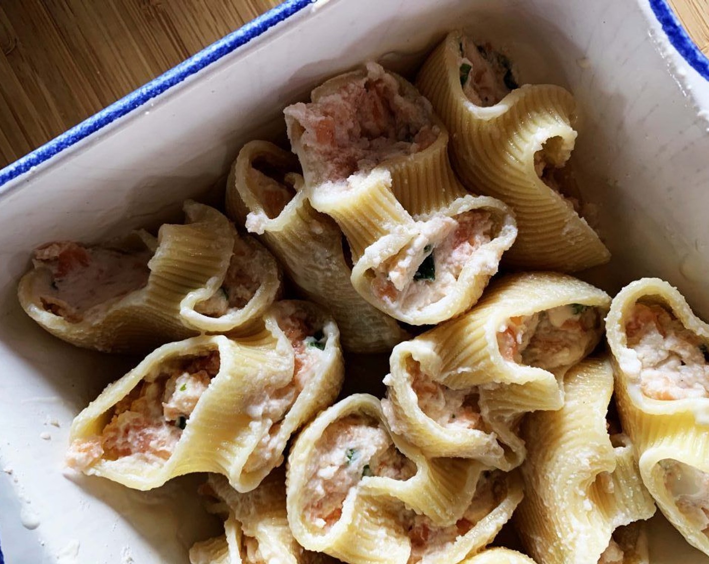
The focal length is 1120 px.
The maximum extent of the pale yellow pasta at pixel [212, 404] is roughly 62 mm.
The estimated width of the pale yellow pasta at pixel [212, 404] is 34 mm.
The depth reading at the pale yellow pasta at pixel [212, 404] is 231 mm.
